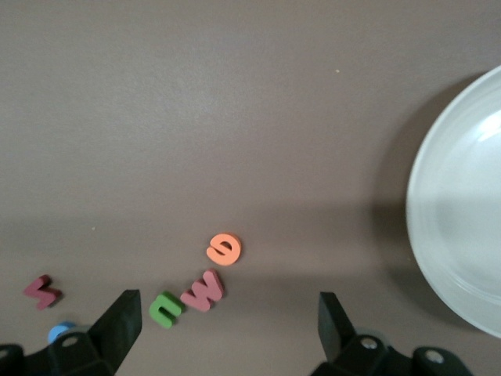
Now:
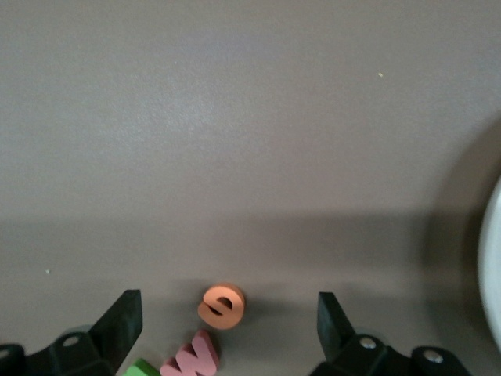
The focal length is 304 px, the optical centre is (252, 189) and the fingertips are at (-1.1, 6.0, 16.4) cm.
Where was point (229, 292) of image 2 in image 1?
[229, 237]
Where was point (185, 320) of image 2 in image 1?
[197, 261]
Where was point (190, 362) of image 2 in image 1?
[202, 290]
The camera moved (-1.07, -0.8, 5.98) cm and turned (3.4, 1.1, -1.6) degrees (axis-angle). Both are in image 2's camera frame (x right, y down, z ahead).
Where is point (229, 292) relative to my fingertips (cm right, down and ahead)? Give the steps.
In image 1: (229, 237)
Lens distortion: small
Without the rotation = (229, 237) rotated by (-3.4, -1.1, 1.6) degrees = (221, 255)
Disparity in y = 255 - 292 = -37 px
Pixels from centre = 255 - 189 = 66 px
Depth = (focal length * move down - pixels from centre * move ahead) / disparity = (304 * (-0.8) - 66 * 5.98) / (-37) = (-243.2 - 394.68) / (-37) = -637.88 / (-37) = 17.2 cm
Right of the camera = (x - centre x) * depth / focal length = (229 - 252) * 17.2 / 304 = -1.3 cm
Down from the camera = (y - centre y) * depth / focal length = (292 - 189) * 17.2 / 304 = 5.8 cm
From the fingertips = (right, down, depth) - fingertips = (-1.3, 5.8, 17.2) - (-1.1, 6.0, 16.4) = (-0.2, -0.2, 0.8) cm
Would the fingertips close on that exact spot? maybe
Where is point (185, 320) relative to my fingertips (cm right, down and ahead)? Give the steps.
In image 1: (197, 261)
Lens distortion: small
Without the rotation = (197, 261) rotated by (-3.4, -1.1, 1.6) degrees = (188, 279)
Disparity in y = 279 - 320 = -41 px
Pixels from centre = 279 - 189 = 90 px
Depth = (focal length * move down - pixels from centre * move ahead) / disparity = (304 * (-0.8) - 90 * 5.98) / (-41) = (-243.2 - 538.2) / (-41) = -781.4 / (-41) = 19.1 cm
Right of the camera = (x - centre x) * depth / focal length = (185 - 252) * 19.1 / 304 = -4.2 cm
Down from the camera = (y - centre y) * depth / focal length = (320 - 189) * 19.1 / 304 = 8.2 cm
From the fingertips = (right, down, depth) - fingertips = (-4.2, 8.2, 19.1) - (-1.1, 6.0, 16.4) = (-3.1, 2.2, 2.7) cm
Would the fingertips close on that exact spot? no
